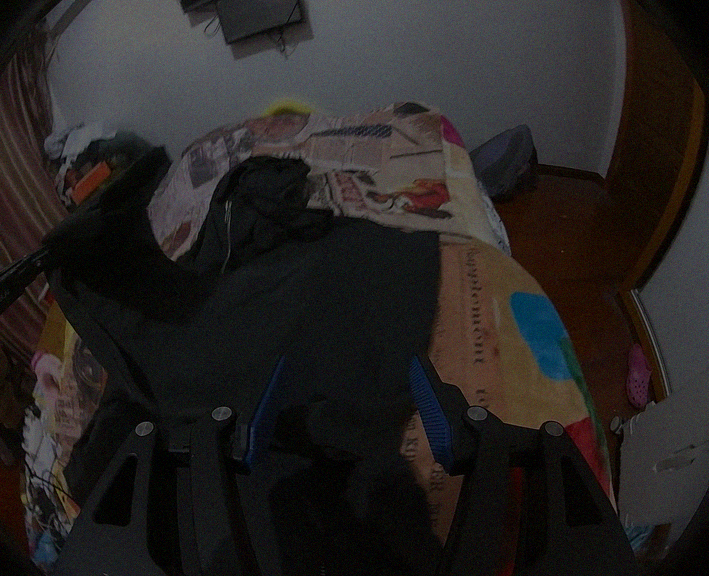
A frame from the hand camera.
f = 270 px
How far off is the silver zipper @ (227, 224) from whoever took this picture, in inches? approximately 13.8 inches
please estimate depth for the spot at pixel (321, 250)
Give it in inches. approximately 11.2 inches
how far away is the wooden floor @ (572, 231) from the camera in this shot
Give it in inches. approximately 39.0 inches
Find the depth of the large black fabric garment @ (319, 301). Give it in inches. approximately 8.7 inches
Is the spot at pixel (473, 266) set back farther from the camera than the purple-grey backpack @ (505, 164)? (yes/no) no
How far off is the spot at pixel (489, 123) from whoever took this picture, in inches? approximately 44.6 inches
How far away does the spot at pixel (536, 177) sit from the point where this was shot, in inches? approximately 46.4 inches
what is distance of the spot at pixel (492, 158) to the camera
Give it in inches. approximately 41.9 inches
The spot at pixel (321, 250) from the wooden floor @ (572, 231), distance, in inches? approximately 54.7 inches
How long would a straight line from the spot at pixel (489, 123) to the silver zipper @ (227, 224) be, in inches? approximately 59.0 inches
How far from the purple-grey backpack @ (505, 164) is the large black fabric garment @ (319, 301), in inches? approximately 51.0 inches
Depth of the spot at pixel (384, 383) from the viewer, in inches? approximately 6.8 inches
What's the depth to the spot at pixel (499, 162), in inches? approximately 41.2 inches
